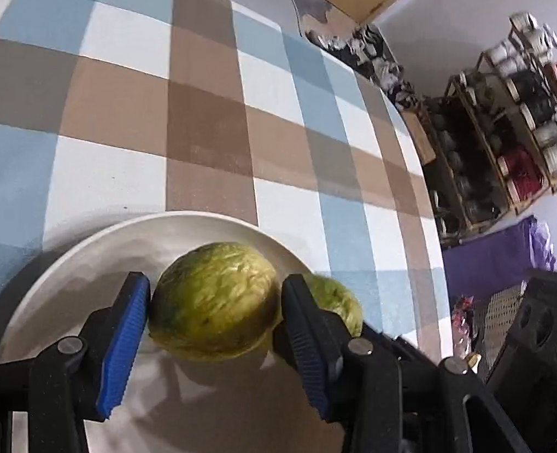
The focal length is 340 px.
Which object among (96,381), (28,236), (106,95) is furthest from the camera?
(106,95)

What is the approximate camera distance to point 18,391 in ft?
0.184

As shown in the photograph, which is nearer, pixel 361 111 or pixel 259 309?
pixel 259 309

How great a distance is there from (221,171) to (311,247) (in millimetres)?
87

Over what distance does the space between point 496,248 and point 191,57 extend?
1.380 meters

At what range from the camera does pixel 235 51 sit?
26.6 cm

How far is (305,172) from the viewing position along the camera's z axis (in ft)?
0.887

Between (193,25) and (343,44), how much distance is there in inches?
52.18

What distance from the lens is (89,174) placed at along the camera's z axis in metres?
0.154

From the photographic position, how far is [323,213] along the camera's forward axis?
27.0 centimetres

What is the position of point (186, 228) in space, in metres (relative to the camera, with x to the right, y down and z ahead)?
(-0.044, 0.001, 0.158)

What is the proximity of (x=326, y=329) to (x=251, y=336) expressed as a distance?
0.100 ft

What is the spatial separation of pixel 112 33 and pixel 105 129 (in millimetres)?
85

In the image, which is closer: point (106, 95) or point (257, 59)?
point (106, 95)

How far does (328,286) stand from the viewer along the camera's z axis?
0.159 meters

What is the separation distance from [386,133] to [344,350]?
0.381 meters

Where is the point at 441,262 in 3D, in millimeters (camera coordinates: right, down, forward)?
(219, 51, 411)

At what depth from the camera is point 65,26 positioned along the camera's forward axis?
16.3 cm

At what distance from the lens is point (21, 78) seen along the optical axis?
0.136 metres

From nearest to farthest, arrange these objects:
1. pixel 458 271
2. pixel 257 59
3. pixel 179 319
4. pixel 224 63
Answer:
pixel 179 319 → pixel 224 63 → pixel 257 59 → pixel 458 271

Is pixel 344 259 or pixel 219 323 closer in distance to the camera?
pixel 219 323

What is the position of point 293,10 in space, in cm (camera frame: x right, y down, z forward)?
(12.2, -107.3, 145.2)

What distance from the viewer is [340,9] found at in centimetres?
192.1
